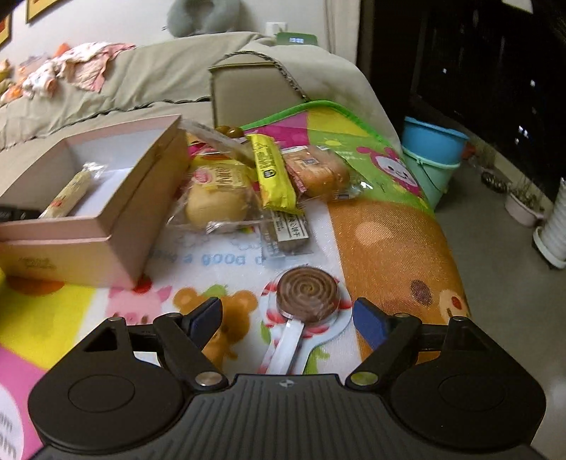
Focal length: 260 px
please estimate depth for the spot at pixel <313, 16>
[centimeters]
~87.3 cm.
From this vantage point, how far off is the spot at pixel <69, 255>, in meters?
~0.136 m.
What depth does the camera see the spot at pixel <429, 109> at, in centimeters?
~251.3 cm.
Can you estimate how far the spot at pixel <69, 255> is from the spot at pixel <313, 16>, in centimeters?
~128.2 cm.
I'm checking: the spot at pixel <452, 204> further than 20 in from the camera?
Yes.
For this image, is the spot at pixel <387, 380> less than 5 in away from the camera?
Yes.
